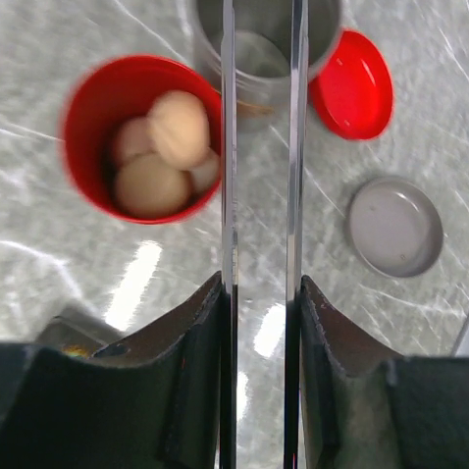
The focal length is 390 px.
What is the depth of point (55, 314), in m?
0.37
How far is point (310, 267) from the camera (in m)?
0.42
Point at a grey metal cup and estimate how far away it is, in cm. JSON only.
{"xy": [263, 20], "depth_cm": 39.8}
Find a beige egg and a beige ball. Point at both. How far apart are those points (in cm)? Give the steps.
Beige egg: pixel (178, 116), depth: about 27.1 cm
Beige ball: pixel (131, 140), depth: about 32.7 cm
Offset in the image plane: about 5.5 cm
Depth offset = 32.7 - 27.1 = 5.6 cm
Distance = sqrt(offset in the image plane^2 + depth offset^2) = sqrt(5.5^2 + 5.6^2) = 7.8 cm
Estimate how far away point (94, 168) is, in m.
0.29
